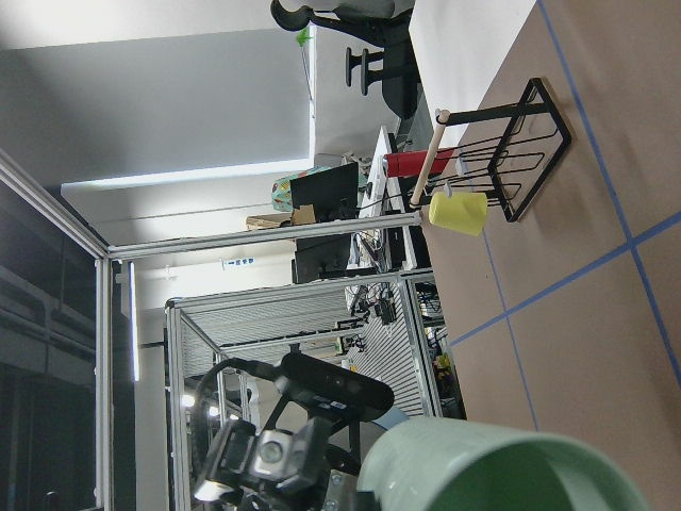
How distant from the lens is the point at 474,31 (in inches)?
47.07

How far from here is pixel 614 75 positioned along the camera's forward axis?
60.0 cm

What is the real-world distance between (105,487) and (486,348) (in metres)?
0.97

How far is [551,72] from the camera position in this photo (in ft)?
2.38

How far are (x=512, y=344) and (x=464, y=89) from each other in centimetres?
69.0

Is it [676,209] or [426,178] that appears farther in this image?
[426,178]

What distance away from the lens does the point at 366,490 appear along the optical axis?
0.22 meters

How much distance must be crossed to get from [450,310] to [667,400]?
743 millimetres

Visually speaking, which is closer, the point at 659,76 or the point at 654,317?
the point at 659,76

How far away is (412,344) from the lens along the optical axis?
1989 millimetres

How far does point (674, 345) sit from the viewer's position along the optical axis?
1.850ft

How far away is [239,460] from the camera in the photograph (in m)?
0.24

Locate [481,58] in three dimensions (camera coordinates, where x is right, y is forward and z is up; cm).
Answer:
(33.7, 117.4, 46.8)

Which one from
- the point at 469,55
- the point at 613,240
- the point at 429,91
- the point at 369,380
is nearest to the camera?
the point at 369,380

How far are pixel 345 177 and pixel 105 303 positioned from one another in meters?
1.23

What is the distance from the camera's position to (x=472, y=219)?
82.6 cm

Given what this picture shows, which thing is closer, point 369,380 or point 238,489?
point 238,489

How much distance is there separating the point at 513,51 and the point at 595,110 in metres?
0.24

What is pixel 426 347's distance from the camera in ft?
6.52

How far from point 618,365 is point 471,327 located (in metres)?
0.53

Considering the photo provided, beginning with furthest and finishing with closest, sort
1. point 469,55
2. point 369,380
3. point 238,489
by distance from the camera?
point 469,55 → point 369,380 → point 238,489

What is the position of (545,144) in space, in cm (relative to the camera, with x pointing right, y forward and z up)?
(31.9, 76.6, 17.1)

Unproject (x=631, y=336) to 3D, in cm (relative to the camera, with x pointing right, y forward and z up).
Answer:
(37.7, 63.5, -10.8)
